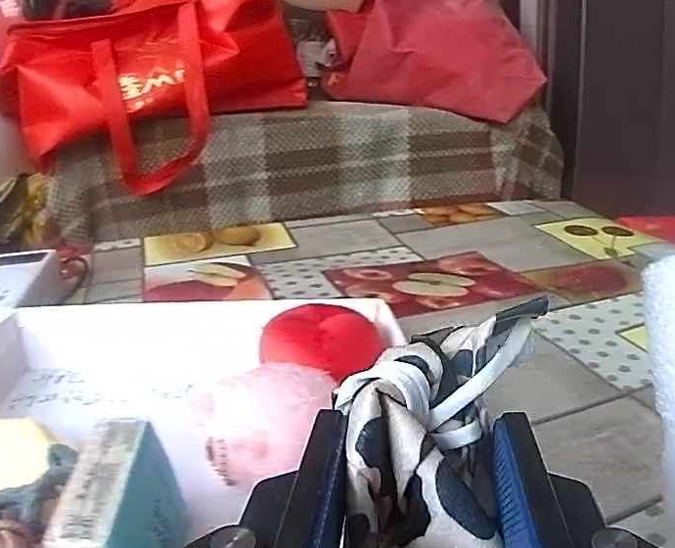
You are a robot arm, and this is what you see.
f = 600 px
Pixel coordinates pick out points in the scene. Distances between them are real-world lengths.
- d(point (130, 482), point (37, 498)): 4 cm.
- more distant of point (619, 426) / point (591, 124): Point (591, 124).
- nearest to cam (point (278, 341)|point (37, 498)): Point (37, 498).
